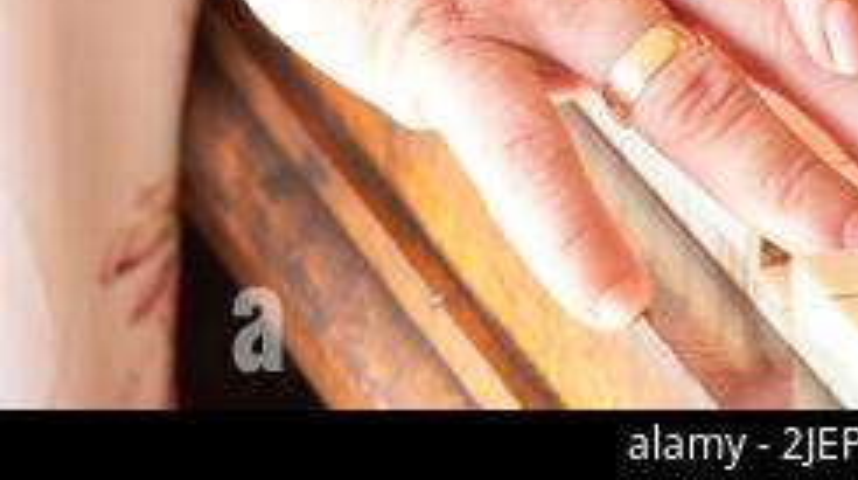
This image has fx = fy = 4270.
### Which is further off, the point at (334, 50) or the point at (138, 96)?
The point at (138, 96)

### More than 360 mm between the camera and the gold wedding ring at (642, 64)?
Yes

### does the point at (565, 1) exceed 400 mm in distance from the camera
Yes

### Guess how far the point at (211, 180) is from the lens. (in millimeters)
1055 mm

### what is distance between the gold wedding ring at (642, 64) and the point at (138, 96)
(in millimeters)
288 mm

